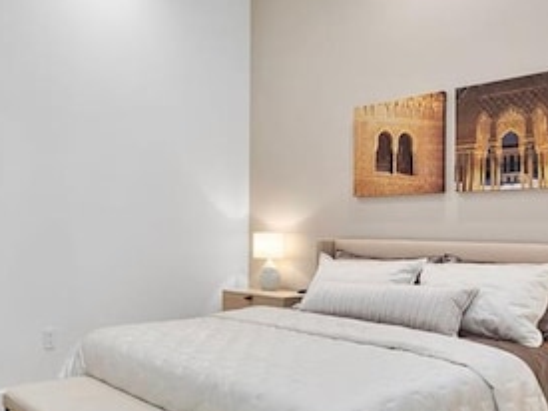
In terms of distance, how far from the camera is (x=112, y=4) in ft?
13.2

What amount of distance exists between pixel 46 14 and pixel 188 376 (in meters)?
2.60

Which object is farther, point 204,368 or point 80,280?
point 80,280

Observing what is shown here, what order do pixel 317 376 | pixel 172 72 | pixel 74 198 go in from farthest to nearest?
1. pixel 172 72
2. pixel 74 198
3. pixel 317 376

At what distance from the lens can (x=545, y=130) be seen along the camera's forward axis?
11.6 feet

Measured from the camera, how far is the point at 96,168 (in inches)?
154

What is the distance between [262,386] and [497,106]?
2407mm

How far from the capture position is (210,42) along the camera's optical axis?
186 inches

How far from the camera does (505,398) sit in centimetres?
229

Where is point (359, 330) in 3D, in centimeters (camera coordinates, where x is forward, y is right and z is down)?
(287, 36, 57)

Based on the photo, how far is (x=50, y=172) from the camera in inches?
143

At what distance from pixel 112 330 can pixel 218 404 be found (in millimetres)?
914

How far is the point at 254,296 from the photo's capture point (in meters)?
4.30

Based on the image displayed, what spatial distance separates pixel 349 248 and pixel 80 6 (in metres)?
2.40

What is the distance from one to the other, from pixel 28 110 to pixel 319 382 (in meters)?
2.52

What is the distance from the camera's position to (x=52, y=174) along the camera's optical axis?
12.0ft

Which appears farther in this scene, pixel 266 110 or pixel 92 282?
pixel 266 110

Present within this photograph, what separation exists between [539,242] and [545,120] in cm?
64

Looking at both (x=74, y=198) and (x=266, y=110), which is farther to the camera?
(x=266, y=110)

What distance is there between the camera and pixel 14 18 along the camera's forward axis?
11.4 ft

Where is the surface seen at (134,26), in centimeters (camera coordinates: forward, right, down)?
(418, -99, -126)

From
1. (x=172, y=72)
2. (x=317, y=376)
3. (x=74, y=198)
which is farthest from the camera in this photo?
(x=172, y=72)

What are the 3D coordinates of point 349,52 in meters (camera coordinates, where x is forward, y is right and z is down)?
(4.41, 0.48, -1.05)
